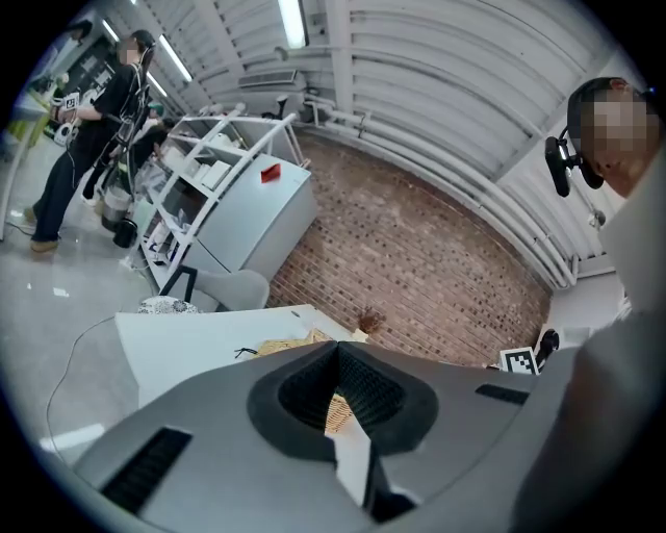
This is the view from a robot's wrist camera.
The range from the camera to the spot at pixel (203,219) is 98 cm.
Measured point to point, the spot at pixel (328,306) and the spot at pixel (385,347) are 65 cm apart.
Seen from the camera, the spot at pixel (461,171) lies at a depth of 113 cm.
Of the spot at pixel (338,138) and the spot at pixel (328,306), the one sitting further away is the spot at pixel (338,138).
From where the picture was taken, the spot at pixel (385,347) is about 130 cm away.
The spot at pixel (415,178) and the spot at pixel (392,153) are 40 cm apart.
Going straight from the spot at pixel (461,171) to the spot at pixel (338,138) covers 153 cm.
